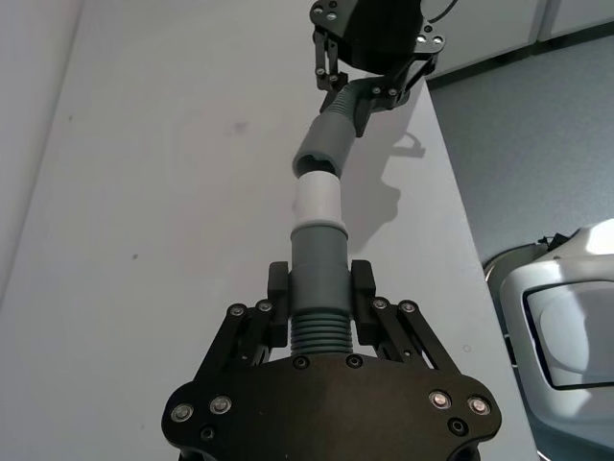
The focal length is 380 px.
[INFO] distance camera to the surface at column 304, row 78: 38.8 centimetres
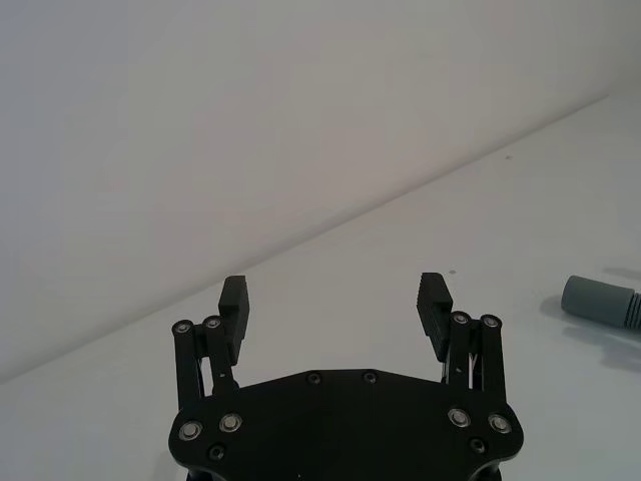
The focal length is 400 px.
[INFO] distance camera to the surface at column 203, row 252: 43.3 centimetres
